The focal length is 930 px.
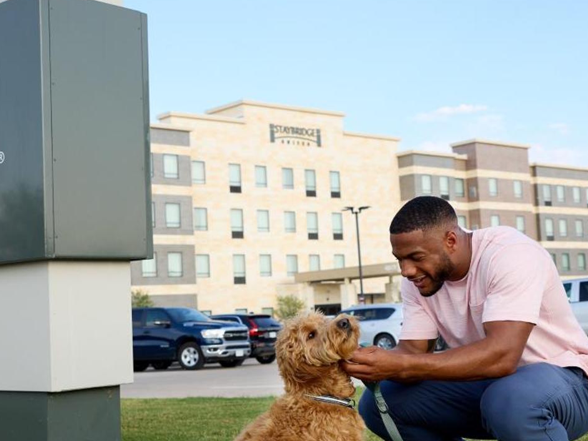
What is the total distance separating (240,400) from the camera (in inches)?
498

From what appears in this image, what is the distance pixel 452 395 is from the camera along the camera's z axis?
4202mm

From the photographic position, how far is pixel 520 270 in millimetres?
3957

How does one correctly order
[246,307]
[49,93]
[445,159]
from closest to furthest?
[49,93] < [246,307] < [445,159]

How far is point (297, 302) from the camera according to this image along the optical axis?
2260 inches

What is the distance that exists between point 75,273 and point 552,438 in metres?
3.82

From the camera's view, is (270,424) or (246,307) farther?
(246,307)

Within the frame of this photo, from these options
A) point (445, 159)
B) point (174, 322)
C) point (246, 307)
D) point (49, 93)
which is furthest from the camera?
point (445, 159)

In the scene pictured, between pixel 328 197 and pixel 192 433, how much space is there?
5660cm

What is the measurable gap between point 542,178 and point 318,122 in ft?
78.9

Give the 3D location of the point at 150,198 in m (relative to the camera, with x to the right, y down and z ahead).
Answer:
(-1.06, -0.16, 6.83)

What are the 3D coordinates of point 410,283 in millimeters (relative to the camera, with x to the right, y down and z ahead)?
(550, 302, 4391)

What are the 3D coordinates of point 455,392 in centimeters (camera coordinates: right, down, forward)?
(74, 79, 420)

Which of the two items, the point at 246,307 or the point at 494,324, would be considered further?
the point at 246,307

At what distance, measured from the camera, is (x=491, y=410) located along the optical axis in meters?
3.89

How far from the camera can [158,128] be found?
5725 cm

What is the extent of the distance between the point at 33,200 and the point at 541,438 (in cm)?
398

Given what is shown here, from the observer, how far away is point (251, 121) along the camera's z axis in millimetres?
61618

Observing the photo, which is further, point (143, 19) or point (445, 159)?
point (445, 159)

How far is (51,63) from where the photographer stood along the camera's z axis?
6.55 metres

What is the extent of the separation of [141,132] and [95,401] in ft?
6.75

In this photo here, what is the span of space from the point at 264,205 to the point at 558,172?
30560mm

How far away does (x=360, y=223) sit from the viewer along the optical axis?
6636cm
